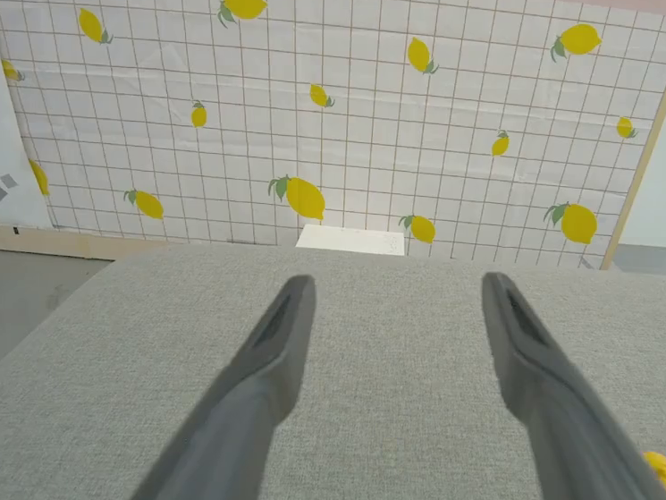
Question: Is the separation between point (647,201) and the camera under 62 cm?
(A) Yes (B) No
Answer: (B) No

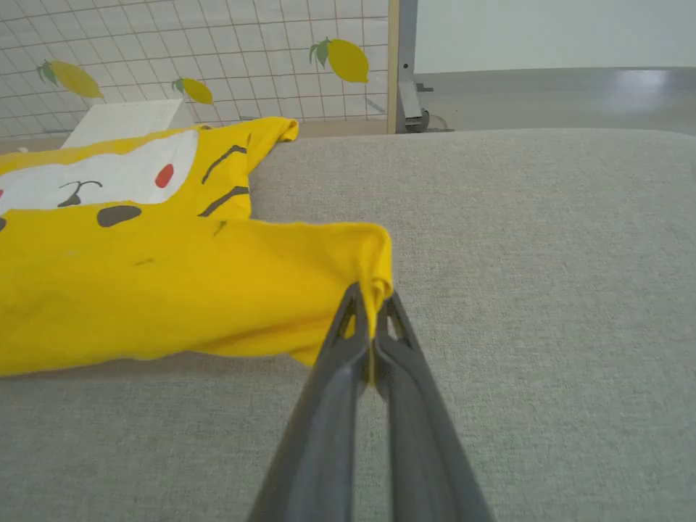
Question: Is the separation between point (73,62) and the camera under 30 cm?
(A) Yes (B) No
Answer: (B) No

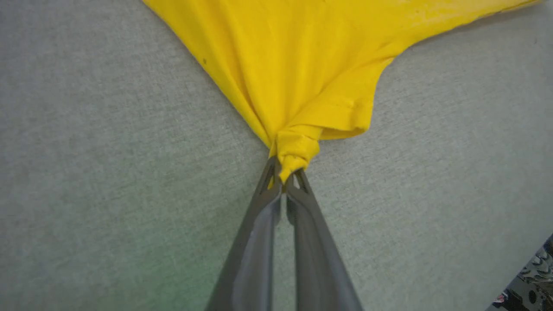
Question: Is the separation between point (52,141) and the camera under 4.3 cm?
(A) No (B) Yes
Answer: (A) No

